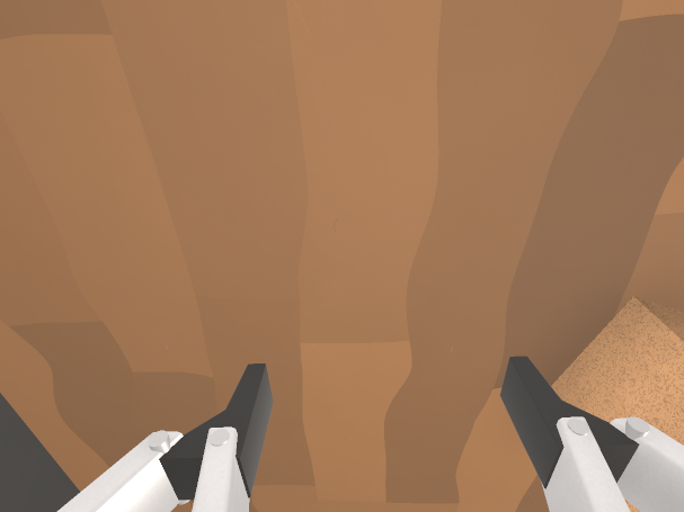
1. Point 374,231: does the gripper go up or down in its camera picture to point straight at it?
up
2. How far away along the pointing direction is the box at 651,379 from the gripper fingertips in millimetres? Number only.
19
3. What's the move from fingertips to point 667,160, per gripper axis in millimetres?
108 to the right, then 61 up, then 50 forward
